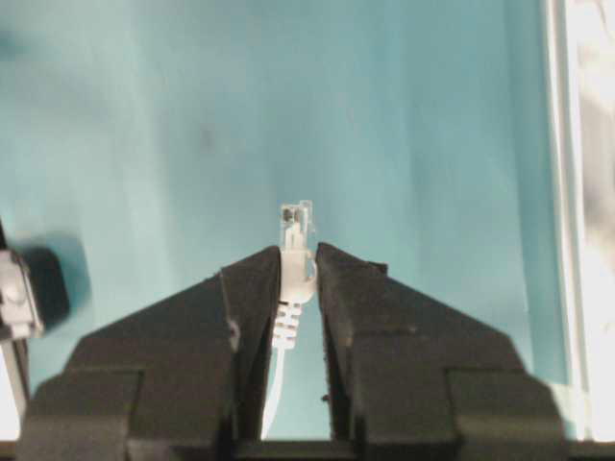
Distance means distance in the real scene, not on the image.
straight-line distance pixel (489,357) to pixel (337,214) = 14.8 centimetres
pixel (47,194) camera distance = 23.7 centimetres
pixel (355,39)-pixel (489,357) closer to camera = pixel (489,357)
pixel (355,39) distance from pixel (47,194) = 12.8 centimetres
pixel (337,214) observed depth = 22.5 centimetres
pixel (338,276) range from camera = 12.0 centimetres
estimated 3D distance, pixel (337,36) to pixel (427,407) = 16.7 centimetres
